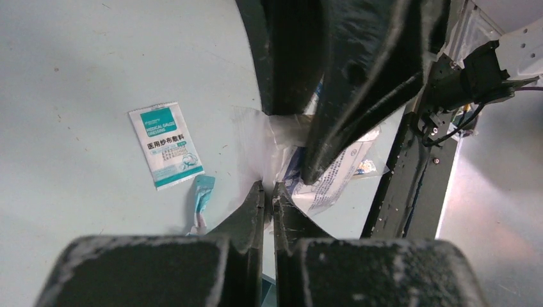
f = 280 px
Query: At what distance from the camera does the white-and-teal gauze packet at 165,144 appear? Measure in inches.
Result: 13.3 inches.
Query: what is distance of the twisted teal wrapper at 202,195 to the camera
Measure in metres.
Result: 0.337 metres.
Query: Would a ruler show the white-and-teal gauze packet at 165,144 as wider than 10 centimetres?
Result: No.
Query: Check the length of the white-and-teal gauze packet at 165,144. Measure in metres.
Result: 0.101 metres.
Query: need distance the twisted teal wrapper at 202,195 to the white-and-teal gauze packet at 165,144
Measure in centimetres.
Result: 7.7 centimetres.
